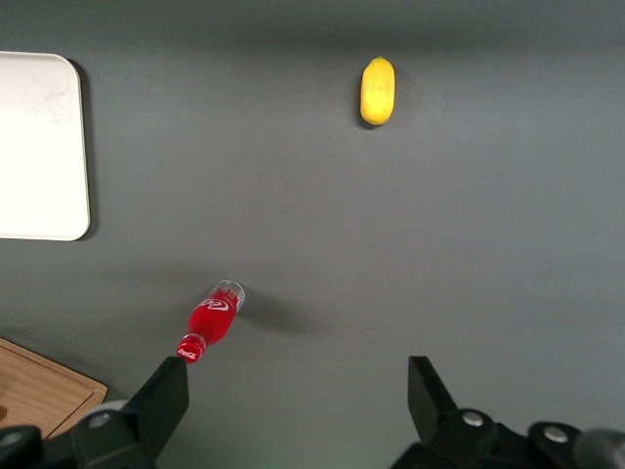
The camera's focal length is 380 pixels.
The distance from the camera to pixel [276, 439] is 65.5 cm.
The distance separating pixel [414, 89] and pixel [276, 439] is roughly 61.9 cm.
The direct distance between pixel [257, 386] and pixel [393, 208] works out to 37.3 cm.
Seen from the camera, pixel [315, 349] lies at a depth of 62.3 cm.
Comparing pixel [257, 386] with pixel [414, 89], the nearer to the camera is pixel [414, 89].
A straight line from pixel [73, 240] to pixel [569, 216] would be 78.1 cm long.
